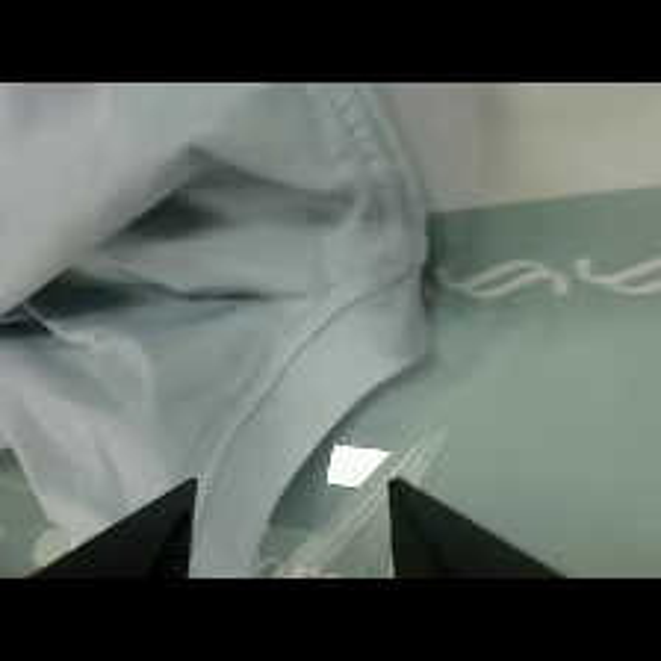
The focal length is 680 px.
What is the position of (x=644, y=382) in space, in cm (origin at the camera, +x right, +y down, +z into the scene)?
(8.9, 0.4, 16.8)

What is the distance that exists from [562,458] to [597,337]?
1.48 inches

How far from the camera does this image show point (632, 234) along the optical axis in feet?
0.513

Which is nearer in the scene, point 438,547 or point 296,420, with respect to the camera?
point 438,547

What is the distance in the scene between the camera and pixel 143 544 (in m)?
0.147

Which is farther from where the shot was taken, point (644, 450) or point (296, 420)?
point (296, 420)

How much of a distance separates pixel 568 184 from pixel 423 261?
0.042 meters

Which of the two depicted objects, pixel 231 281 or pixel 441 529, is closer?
pixel 441 529

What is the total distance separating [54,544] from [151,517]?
31.3 centimetres

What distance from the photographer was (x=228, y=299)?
0.788 feet

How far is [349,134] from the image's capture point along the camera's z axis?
7.20 inches

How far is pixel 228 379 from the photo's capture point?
251 mm

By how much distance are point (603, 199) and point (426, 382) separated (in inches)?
2.90

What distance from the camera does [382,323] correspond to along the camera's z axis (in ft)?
0.673

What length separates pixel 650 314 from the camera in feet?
0.529

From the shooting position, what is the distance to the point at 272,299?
228 millimetres

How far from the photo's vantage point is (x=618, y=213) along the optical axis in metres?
0.156

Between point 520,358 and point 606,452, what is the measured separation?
3.3cm

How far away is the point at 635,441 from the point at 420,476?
0.229 ft

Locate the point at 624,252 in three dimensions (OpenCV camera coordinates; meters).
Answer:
(0.079, -0.027, 0.159)

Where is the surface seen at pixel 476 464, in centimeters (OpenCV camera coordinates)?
(5.8, 3.0, 20.7)
